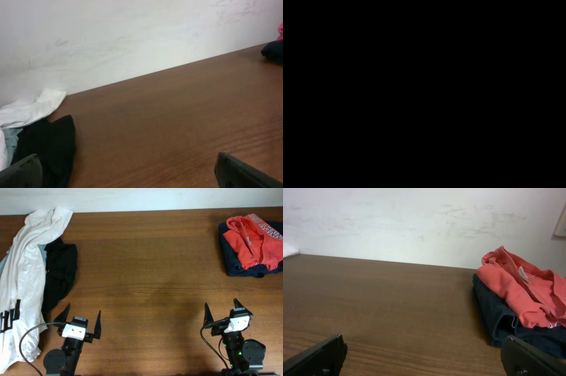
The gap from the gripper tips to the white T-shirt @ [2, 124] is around 0.429 m.
